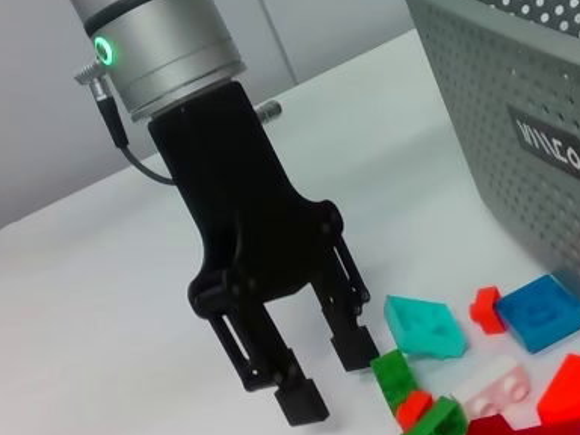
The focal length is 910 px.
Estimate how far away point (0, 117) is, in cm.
81.8
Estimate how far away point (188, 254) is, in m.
0.624
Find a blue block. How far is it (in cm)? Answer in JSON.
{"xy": [541, 313], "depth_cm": 41.6}
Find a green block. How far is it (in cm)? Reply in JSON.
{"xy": [396, 381], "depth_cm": 41.5}
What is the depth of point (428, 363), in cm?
43.8
